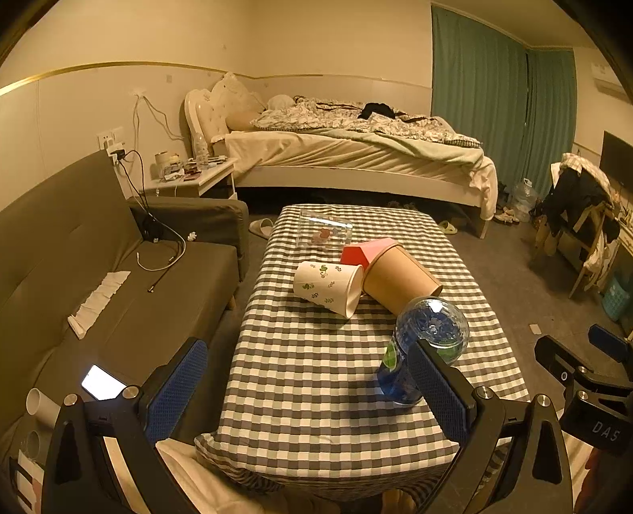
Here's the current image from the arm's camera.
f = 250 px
depth to point (235, 470) - 6.7 in
depth reading for point (275, 118) - 59.2 in
depth to point (403, 314) - 7.9 in
point (403, 314) to point (349, 403) straight line - 4.6 in
